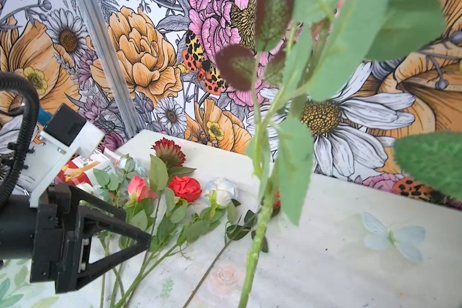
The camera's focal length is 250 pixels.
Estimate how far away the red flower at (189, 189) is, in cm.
56.2
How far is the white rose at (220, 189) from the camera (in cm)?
55.6
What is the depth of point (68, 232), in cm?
20.4
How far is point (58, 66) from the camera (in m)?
0.66
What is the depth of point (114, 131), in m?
0.86
